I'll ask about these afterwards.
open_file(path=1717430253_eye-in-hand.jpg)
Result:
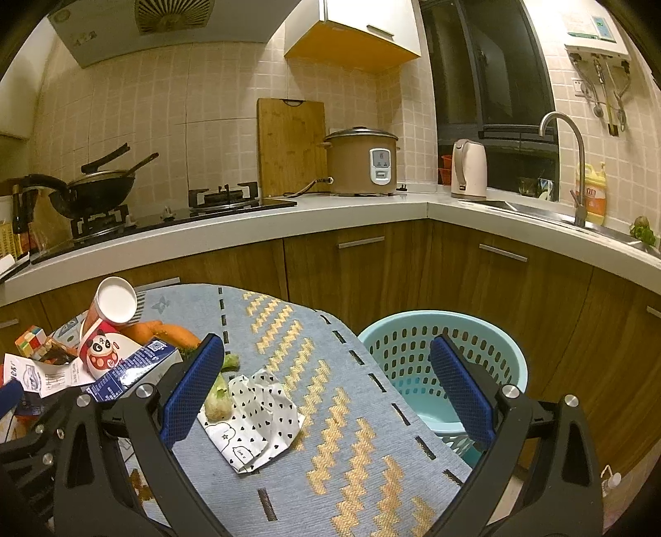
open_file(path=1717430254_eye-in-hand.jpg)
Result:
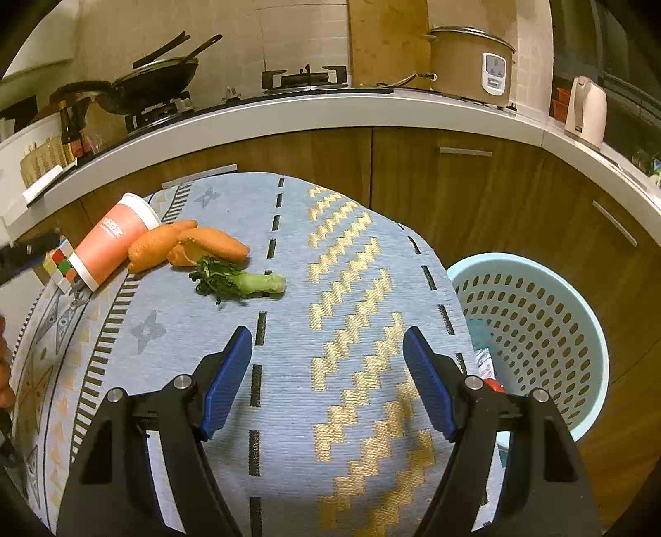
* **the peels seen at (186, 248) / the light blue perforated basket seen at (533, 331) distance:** 18.8 inches
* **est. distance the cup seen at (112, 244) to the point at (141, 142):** 8.2 inches
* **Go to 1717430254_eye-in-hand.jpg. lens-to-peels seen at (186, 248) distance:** 7.7 inches
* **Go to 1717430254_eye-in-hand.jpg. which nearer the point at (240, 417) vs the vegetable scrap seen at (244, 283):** The point at (240, 417)
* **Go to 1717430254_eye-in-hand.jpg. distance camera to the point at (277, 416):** 4.7 inches
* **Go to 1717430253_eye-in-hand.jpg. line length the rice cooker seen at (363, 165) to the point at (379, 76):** 30.3 inches
